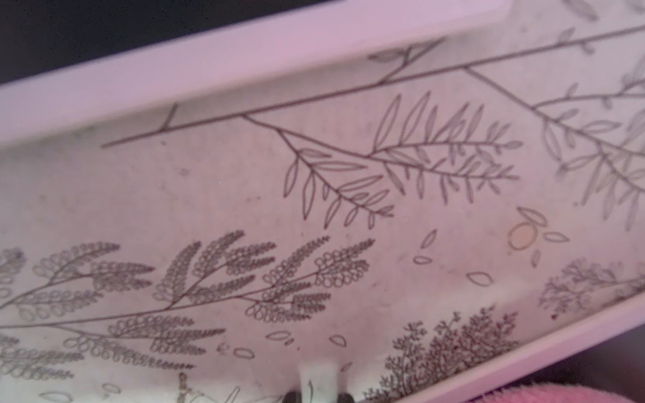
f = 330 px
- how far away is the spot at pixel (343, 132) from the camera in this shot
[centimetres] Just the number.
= 6.5
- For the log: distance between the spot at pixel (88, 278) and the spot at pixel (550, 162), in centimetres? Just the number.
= 10.2
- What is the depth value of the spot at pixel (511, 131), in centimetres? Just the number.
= 6.8
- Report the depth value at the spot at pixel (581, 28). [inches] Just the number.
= 2.4
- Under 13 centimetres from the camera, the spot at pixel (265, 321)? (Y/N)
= Y
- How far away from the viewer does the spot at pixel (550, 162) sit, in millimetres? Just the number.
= 72
